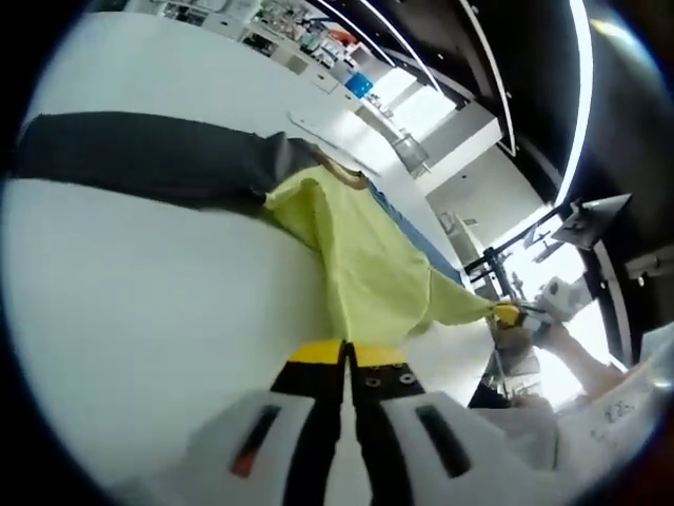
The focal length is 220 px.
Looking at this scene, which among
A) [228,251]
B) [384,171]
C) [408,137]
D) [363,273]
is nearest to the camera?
[228,251]

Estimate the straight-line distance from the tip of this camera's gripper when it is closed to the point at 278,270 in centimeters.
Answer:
8.5

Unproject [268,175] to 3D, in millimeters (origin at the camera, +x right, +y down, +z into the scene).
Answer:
(-87, -80, 230)

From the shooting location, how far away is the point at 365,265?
10.41 inches

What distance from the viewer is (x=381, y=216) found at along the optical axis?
0.410 metres

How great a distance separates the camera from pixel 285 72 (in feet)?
1.992

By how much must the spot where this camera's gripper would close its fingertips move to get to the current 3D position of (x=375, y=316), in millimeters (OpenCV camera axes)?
(33, 20, 91)

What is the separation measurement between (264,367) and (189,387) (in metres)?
0.055

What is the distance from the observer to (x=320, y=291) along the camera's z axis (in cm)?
20.3

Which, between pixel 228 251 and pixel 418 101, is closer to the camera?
pixel 228 251

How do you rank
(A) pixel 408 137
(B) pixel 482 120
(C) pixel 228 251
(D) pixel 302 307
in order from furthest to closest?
(B) pixel 482 120 → (A) pixel 408 137 → (D) pixel 302 307 → (C) pixel 228 251

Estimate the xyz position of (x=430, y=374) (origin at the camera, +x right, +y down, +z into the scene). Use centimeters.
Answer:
(11.5, 17.4, 25.0)

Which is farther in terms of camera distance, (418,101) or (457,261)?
(418,101)

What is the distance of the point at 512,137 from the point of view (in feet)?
10.345

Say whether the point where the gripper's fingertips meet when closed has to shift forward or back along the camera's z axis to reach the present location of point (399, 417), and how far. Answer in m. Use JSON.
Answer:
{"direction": "back", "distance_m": 0.072}

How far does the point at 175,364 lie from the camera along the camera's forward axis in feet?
0.280

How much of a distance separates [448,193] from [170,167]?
543.0 centimetres

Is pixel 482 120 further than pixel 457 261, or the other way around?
pixel 482 120

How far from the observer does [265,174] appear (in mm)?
228

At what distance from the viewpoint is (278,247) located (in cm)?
19.5

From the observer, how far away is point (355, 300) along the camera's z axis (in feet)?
0.707

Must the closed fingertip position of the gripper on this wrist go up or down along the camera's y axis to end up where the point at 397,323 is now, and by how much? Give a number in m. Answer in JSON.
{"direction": "down", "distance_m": 0.031}

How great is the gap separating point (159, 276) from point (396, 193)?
587 mm

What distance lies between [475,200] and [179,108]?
529.4cm

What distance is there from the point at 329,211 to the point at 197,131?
0.591 feet

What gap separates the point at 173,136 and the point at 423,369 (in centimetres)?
40.2

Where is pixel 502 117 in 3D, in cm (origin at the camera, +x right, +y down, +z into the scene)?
(309.1, -254.4, 296.1)
